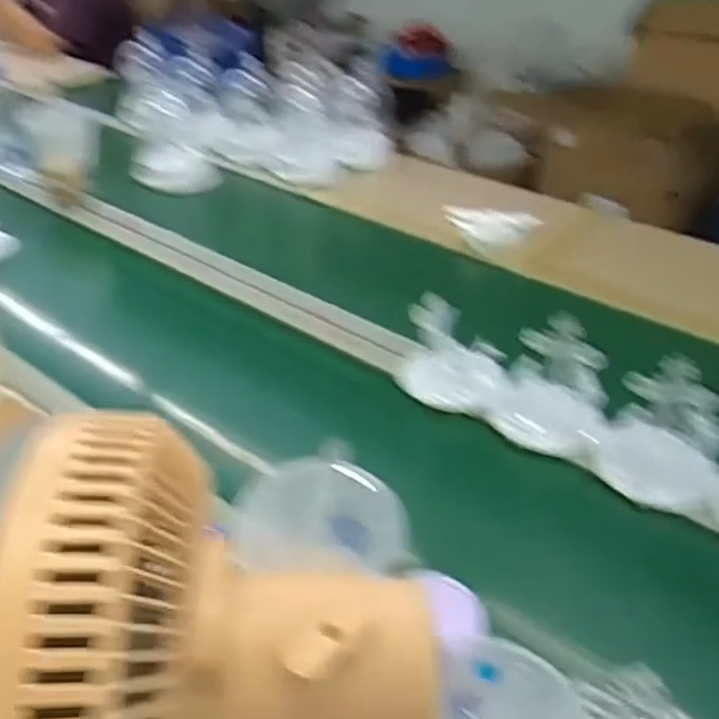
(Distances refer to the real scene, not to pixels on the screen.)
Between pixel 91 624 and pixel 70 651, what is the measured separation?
0.010m

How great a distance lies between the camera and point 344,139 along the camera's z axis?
156.2 centimetres

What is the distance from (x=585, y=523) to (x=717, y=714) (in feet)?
0.909

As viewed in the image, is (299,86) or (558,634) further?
(299,86)

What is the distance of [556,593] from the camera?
101.0 centimetres

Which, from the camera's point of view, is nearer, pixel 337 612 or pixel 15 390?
pixel 337 612

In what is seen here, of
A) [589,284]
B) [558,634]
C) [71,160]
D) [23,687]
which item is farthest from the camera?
[589,284]

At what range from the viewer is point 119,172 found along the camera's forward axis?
1.554 meters

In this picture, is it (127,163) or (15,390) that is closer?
(15,390)

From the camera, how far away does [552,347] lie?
2.877ft

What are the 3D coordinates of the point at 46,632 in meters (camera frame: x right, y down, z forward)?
(-0.107, 0.093, 0.248)

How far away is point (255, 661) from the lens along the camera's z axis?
0.316 metres

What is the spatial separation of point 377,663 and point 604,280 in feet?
6.133

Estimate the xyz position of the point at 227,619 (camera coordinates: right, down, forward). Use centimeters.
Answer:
(-5.8, 11.4, 31.9)

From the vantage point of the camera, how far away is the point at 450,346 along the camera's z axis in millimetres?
901

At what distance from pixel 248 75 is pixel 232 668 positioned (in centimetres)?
150.9

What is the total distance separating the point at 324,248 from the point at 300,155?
206mm

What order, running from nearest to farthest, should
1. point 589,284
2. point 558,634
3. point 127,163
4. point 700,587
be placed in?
point 700,587
point 558,634
point 127,163
point 589,284

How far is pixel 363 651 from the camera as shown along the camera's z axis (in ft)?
1.093

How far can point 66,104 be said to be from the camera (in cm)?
132.8

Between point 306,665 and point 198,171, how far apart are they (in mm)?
1415

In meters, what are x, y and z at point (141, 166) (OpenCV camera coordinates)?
(-0.467, -0.413, 1.553)

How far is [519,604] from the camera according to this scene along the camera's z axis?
3.495 ft
